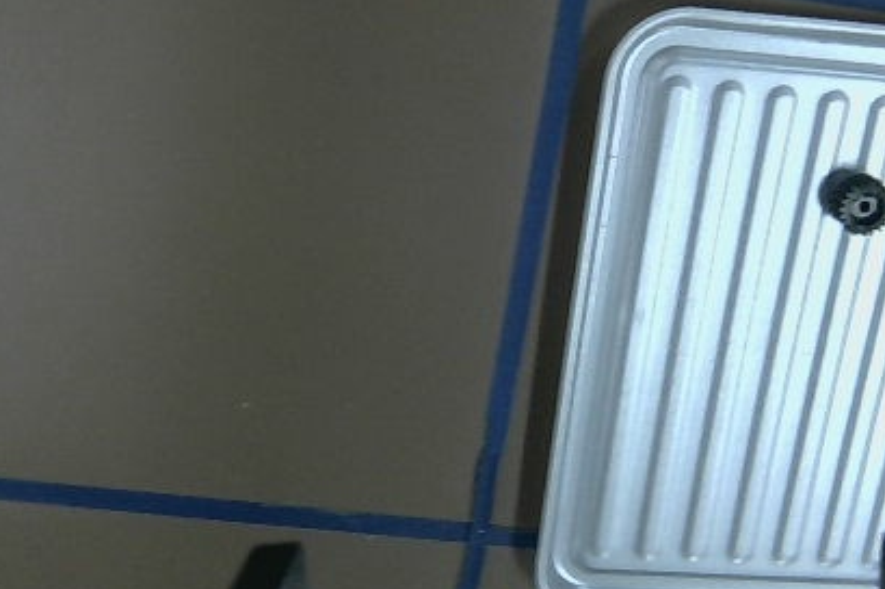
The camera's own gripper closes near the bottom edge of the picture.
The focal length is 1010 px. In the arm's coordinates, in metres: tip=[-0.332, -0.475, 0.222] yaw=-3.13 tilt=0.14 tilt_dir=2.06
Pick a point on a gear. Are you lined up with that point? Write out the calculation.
Gear: pixel (857, 198)
Going straight down, the gripper lands at: (505, 215)
Offset right in the picture: about 0.133 m
Offset up in the picture: about 0.004 m
Picture right, in the arm's axes = (cos(yaw), sin(yaw)) = (cos(-3.13), sin(-3.13)) = (-1.000, -0.012)
Picture up, in the arm's axes = (-sin(yaw), cos(yaw)) = (0.012, -1.000)
Move = offset right * picture right + offset up * picture up = 0.133 * (-1.000, -0.012) + 0.004 * (0.012, -1.000) = (-0.133, -0.006) m
Target = tip + move = (-0.332, -0.475) + (-0.133, -0.006) = (-0.465, -0.481) m
Length of the move = sqrt((-0.133)^2 + (-0.006)^2) = 0.133 m
Lined up (within 0.02 m)? 0.133 >= 0.02, so no
